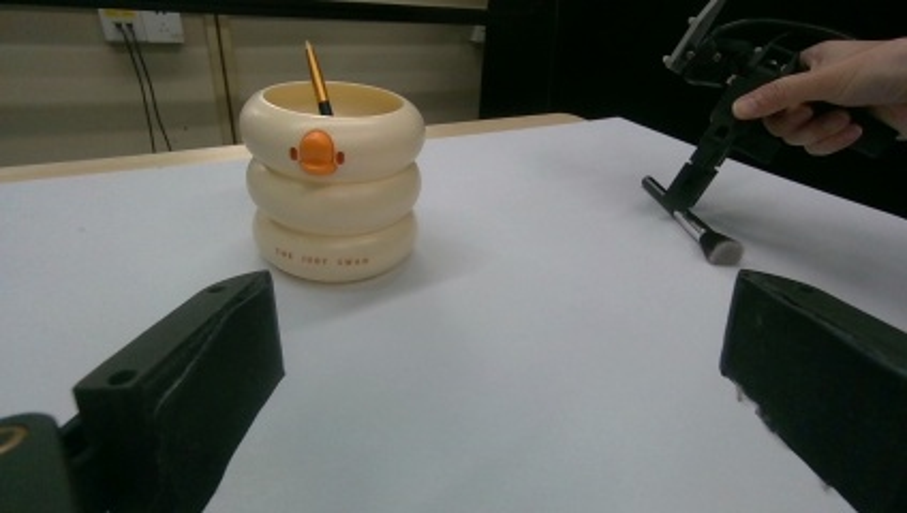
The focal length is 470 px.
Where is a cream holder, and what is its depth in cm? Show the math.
Pixel: (358, 144)
Endpoints: (242, 132), (424, 132)
Size in pixels = 424 - 242 = 182 px
True size ≈ 9.6 cm
Depth = focal length × true size / size in pixels = 470 × 9.6 / 182 = 24.8 cm
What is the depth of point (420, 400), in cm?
21.3
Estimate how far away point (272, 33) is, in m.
1.368
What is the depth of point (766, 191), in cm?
49.0
